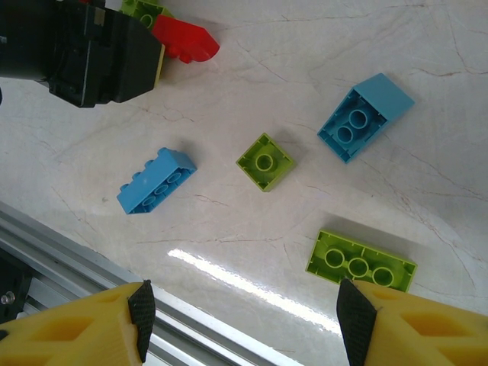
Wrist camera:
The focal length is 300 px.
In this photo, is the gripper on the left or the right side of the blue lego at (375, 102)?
left
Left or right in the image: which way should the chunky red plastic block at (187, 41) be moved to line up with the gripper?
right
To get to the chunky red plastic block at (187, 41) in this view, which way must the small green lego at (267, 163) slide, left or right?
left
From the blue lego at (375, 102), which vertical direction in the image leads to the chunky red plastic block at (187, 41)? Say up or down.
up
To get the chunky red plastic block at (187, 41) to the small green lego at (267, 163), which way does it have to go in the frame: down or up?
down
